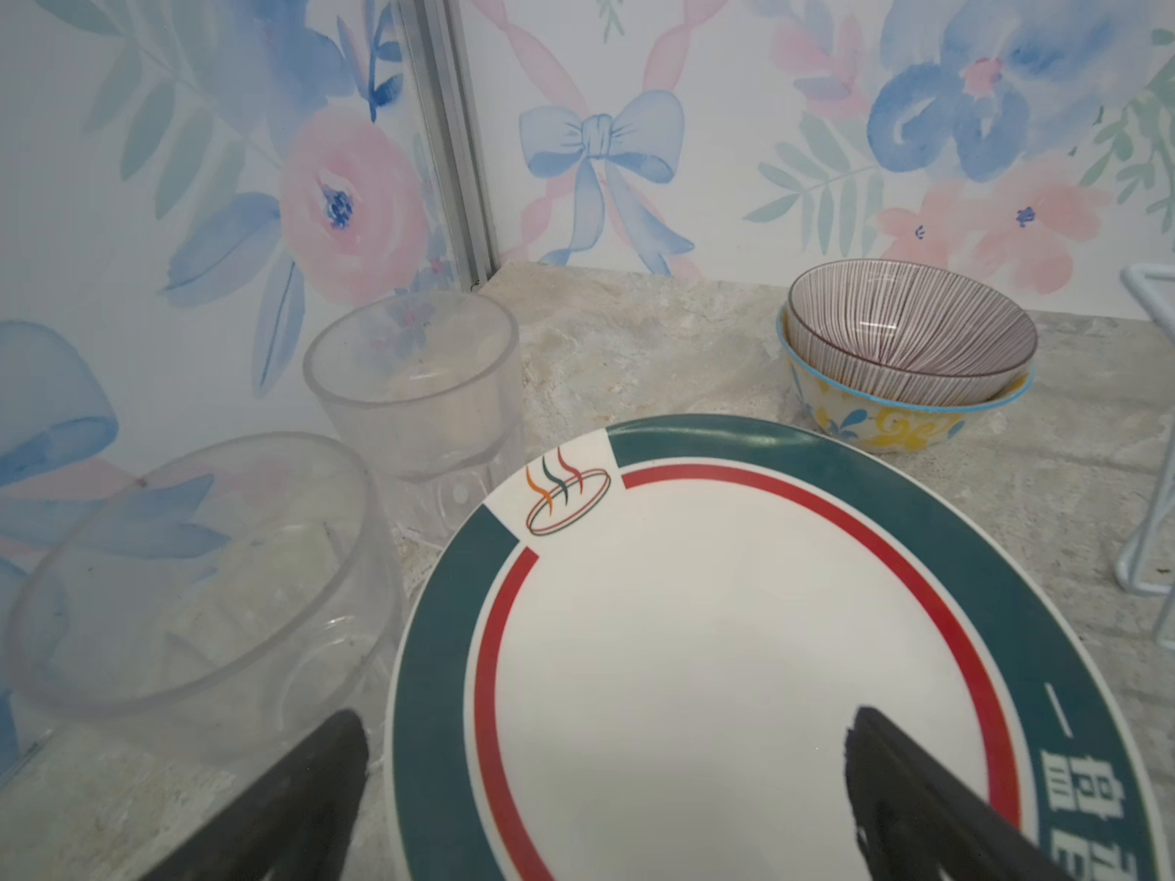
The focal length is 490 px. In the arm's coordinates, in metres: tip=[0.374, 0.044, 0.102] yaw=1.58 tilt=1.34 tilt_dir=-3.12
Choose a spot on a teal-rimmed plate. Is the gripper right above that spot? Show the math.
Teal-rimmed plate: pixel (714, 648)
Spot straight below the gripper: (611, 830)
Offset right in the picture ≈ 0.035 m
Offset up in the picture ≈ 0.048 m
Picture right, in the arm's axes = (cos(yaw), sin(yaw)) = (cos(1.58), sin(1.58)) = (-0.009, 1.000)
Picture up, in the arm's axes = (-sin(yaw), cos(yaw)) = (-1.000, -0.009)
Move = offset right × picture right + offset up × picture up = 0.035 × (-0.009, 1.000) + 0.048 × (-1.000, -0.009) = (-0.048, 0.035) m
New position = tip + move = (0.374, 0.044) + (-0.048, 0.035) = (0.326, 0.079) m
Length of the move = √((-0.048)² + 0.035²) = 0.059 m
Lined up (within 0.02 m)? 0.059 ≥ 0.02, so no
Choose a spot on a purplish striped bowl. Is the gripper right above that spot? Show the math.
Purplish striped bowl: pixel (905, 327)
Spot straight below the gripper: (611, 830)
Offset right in the picture ≈ 0.181 m
Offset up in the picture ≈ 0.230 m
Picture right, in the arm's axes = (cos(yaw), sin(yaw)) = (cos(1.58), sin(1.58)) = (-0.009, 1.000)
Picture up, in the arm's axes = (-sin(yaw), cos(yaw)) = (-1.000, -0.009)
Move = offset right × picture right + offset up × picture up = 0.181 × (-0.009, 1.000) + 0.230 × (-1.000, -0.009) = (-0.232, 0.179) m
New position = tip + move = (0.374, 0.044) + (-0.232, 0.179) = (0.142, 0.223) m
Length of the move = √((-0.232)² + 0.179²) = 0.293 m
Lined up (within 0.02 m)? 0.293 ≥ 0.02, so no
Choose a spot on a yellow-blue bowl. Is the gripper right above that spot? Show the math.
Yellow-blue bowl: pixel (883, 419)
Spot straight below the gripper: (611, 830)
Offset right in the picture ≈ 0.131 m
Offset up in the picture ≈ 0.147 m
Picture right, in the arm's axes = (cos(yaw), sin(yaw)) = (cos(1.58), sin(1.58)) = (-0.009, 1.000)
Picture up, in the arm's axes = (-sin(yaw), cos(yaw)) = (-1.000, -0.009)
Move = offset right × picture right + offset up × picture up = 0.131 × (-0.009, 1.000) + 0.147 × (-1.000, -0.009) = (-0.148, 0.130) m
New position = tip + move = (0.374, 0.044) + (-0.148, 0.130) = (0.226, 0.174) m
Length of the move = √((-0.148)² + 0.130²) = 0.197 m
Lined up (within 0.02 m)? 0.197 ≥ 0.02, so no
